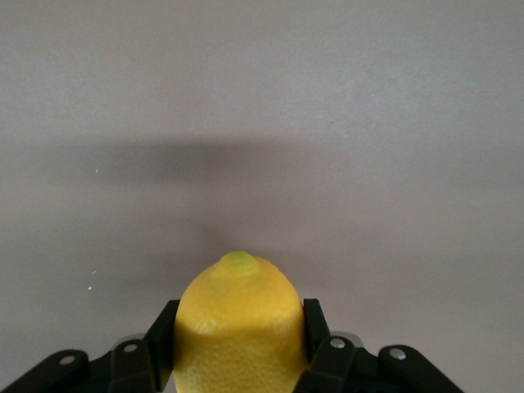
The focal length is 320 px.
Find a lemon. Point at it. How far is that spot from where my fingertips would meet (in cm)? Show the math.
Where the fingertips would meet: at (243, 313), depth ≈ 16.4 cm
Lemon: at (241, 340), depth ≈ 11.8 cm
Ahead = object depth - fingertip depth = 11.8 - 16.4 = -4.6 cm
Right of the fingertips ≈ 0.2 cm
Down from the fingertips ≈ -0.6 cm
Straight-line distance = sqrt(ahead^2 + right^2 + down^2) = sqrt((-4.6)^2 + 0.2^2 + (-0.6)^2) = 4.6 cm
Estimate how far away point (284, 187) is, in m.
0.230
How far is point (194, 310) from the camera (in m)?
0.128
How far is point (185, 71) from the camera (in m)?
0.217
